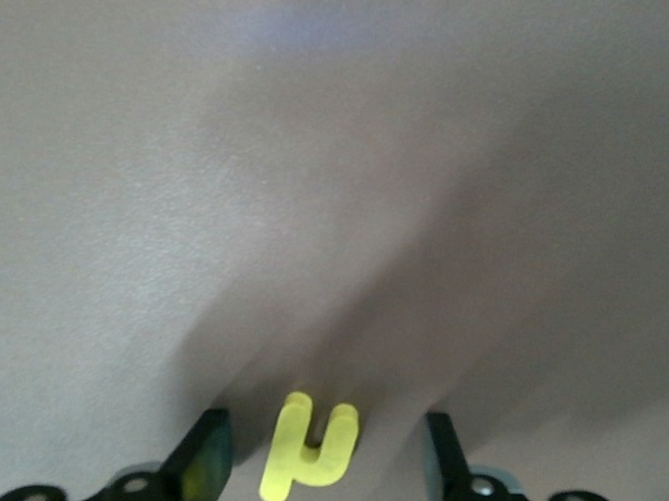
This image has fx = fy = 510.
**How far into the scene is point x=631, y=258, counting from the camera?**
13.8 cm.

**How far into the scene is point x=160, y=247, counting from the camera?**
14.7 cm.

**How far into the scene is point x=574, y=61, counting from the camera?**
12.9 cm.

**How far into the scene is point x=535, y=288, counting from the camera?**
14.2 cm.

**How far into the scene is point x=585, y=180, counting from the camera?**
13.5 cm.

**How far into the scene is point x=273, y=473, counting from the camera?**
14.7 cm.

